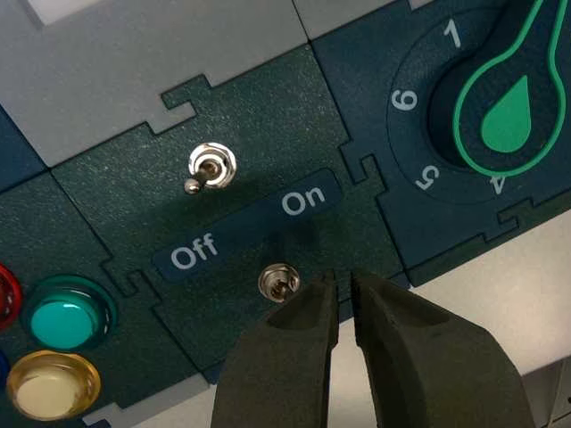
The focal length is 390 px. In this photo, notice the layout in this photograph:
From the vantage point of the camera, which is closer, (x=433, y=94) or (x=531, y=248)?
(x=433, y=94)

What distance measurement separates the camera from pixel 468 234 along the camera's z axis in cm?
15.8

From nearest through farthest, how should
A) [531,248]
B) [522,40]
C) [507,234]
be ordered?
[522,40] → [507,234] → [531,248]

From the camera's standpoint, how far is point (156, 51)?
12.7cm

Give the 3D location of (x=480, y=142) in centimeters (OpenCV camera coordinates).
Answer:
(6.6, -2.4, 12.6)

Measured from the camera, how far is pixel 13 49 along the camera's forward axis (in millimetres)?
124

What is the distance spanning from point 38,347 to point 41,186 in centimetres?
6.5

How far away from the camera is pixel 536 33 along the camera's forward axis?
116 millimetres

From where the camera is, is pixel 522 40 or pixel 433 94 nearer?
pixel 522 40

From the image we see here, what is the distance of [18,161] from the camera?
134mm

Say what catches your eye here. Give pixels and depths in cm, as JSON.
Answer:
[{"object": "bottom switch", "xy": [278, 282], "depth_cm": 15.4}, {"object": "green knob", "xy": [512, 99], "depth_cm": 12.1}]

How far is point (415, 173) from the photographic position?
148mm

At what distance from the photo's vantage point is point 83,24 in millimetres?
124

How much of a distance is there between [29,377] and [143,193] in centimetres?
8.4

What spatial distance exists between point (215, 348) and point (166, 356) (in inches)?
0.79

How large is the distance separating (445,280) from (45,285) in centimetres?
23.6

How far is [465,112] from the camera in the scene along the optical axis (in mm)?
123

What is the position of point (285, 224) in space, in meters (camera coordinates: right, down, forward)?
(0.000, 0.004, 0.150)
